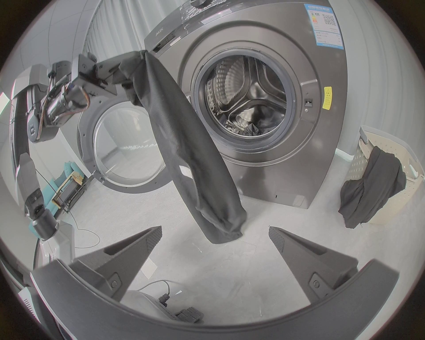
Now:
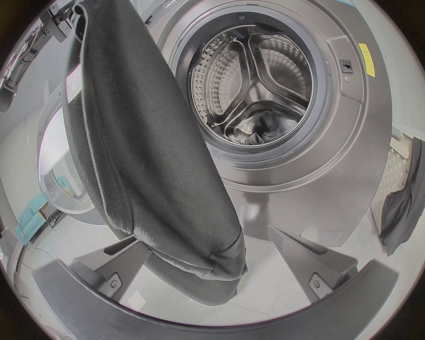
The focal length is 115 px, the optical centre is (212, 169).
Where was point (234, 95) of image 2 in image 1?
[238, 90]
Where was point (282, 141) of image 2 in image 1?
[265, 137]
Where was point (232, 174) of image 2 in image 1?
[232, 154]
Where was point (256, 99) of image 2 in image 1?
[255, 96]
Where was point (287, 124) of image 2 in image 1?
[278, 116]
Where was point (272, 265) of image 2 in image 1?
[257, 215]
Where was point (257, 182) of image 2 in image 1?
[247, 160]
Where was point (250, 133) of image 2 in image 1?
[249, 120]
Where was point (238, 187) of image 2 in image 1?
[235, 162]
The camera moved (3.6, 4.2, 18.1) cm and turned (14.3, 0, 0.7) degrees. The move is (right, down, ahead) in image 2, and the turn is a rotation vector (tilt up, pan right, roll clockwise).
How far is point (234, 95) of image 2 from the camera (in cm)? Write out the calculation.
Match in image 1: (238, 90)
Lens distortion: too large to triangulate
Depth ≈ 43.6 cm
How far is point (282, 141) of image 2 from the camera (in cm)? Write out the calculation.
Match in image 1: (265, 137)
Lens distortion: too large to triangulate
Depth ≈ 23.3 cm
